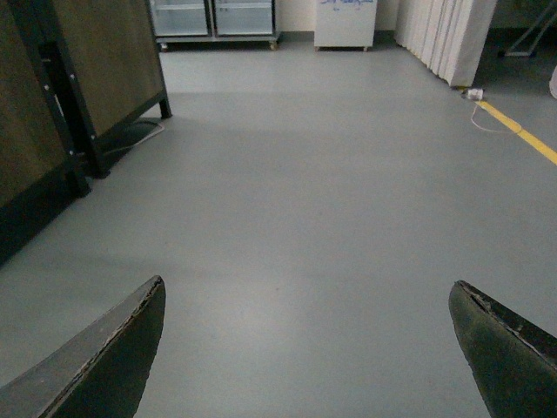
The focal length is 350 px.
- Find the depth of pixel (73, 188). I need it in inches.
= 45.6
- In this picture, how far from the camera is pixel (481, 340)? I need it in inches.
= 3.3
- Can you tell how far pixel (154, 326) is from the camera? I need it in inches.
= 3.5
